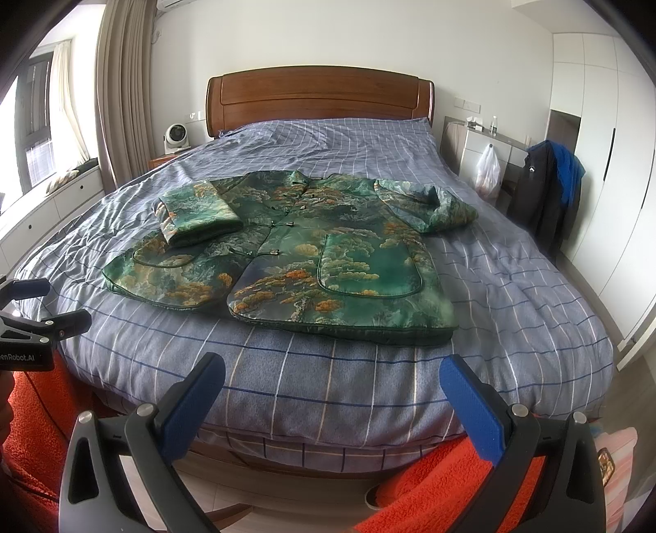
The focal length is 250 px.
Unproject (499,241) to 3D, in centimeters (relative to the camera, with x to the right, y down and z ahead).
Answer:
(40.6, -10.0, 50.0)

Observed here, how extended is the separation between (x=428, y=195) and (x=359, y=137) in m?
1.208

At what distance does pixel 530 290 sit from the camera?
0.372 metres

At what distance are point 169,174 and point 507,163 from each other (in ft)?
7.174

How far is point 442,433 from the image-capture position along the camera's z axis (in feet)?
0.782

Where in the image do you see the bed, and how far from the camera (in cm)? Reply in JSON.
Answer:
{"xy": [533, 287], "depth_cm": 38.0}

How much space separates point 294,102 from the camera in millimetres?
1602

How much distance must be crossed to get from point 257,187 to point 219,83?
1.803 metres

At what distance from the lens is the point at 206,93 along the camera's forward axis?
1.608m

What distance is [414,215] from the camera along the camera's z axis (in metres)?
0.530

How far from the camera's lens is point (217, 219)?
16.52 inches

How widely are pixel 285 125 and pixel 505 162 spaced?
1675 millimetres

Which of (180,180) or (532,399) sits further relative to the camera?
(180,180)

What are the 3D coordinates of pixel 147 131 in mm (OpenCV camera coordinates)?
(-1832, -1525, 1687)

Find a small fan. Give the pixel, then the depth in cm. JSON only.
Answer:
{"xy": [176, 137], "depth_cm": 172.1}

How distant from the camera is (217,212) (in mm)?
454

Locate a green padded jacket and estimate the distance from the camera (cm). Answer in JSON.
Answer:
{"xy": [286, 254], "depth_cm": 37.7}

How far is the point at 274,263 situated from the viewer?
359 mm

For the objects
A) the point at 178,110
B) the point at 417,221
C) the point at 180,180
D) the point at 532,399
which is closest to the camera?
the point at 532,399

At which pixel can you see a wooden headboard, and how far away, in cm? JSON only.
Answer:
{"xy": [320, 98], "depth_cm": 158.0}

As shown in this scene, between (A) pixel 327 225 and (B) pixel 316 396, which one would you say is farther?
(A) pixel 327 225
